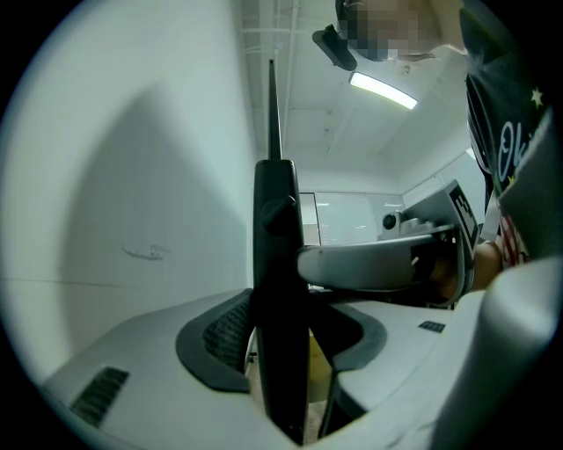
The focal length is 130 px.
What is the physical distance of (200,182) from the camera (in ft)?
1.442

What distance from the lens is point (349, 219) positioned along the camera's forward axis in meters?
2.091

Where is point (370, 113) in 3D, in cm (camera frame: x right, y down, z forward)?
(146.2, -182.6, 157.2)

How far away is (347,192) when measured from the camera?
220.2 centimetres

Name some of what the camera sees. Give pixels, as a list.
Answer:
- faint scribble (146, 253)
- black post (280, 264)

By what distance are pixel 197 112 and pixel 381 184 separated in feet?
10.050

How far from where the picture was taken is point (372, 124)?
176.0 centimetres

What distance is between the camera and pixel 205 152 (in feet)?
1.527

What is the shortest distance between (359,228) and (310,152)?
1.671 meters

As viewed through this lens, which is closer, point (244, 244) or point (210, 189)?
point (210, 189)

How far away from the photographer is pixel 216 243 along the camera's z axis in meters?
0.574

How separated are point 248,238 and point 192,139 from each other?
1.098m

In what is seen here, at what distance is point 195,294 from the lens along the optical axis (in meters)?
0.356

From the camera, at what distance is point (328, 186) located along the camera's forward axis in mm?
2198

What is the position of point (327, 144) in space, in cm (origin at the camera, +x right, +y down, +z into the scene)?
(85.6, -150.2, 221.9)

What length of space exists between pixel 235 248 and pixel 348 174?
239.9 cm

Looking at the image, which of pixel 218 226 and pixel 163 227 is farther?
pixel 218 226

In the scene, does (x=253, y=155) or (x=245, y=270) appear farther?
(x=253, y=155)
